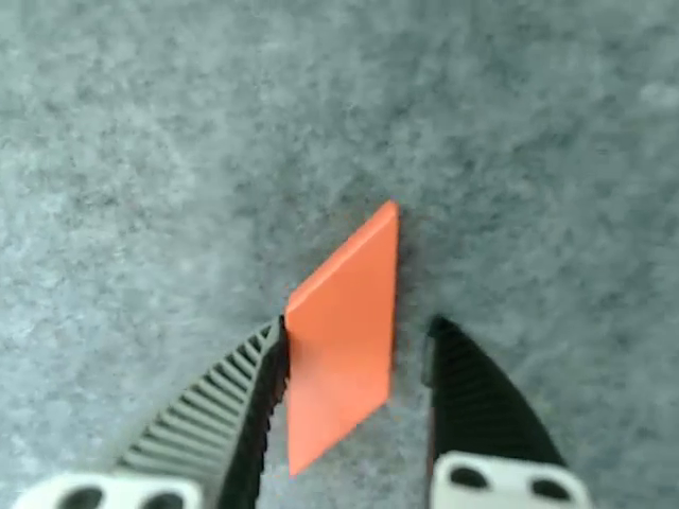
What depth does the camera see the orange parallelogram seen at (342, 329) at, in mm? Number only.
112
Looking at this photo, what's the depth of point (437, 76), in mm? Number only.
99
At what distance from the camera does point (87, 220) appear, in mm? Number only.
111
Estimate, in the real 3D scene, the distance from point (437, 76) to the orange parallelogram seen at (342, 329). [mm] Number only.
59
How far does point (503, 186) lie from the point of view of this shot, in mm? Number only.
106
